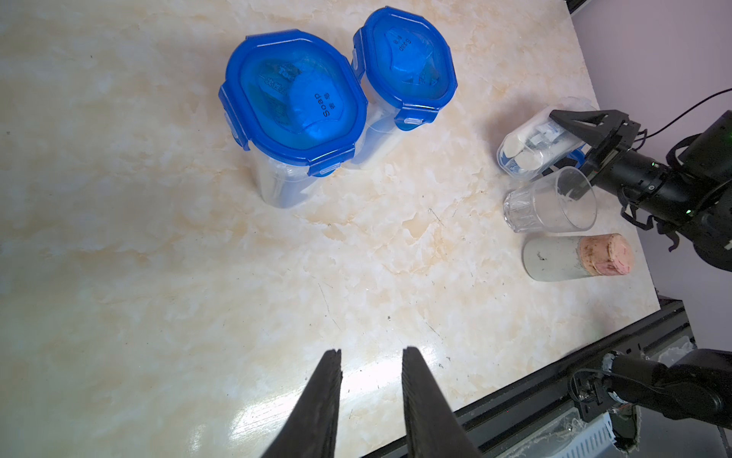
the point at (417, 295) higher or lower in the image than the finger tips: Higher.
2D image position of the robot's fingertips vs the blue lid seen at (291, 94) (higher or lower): Lower.
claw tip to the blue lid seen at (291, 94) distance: 5.6 inches.
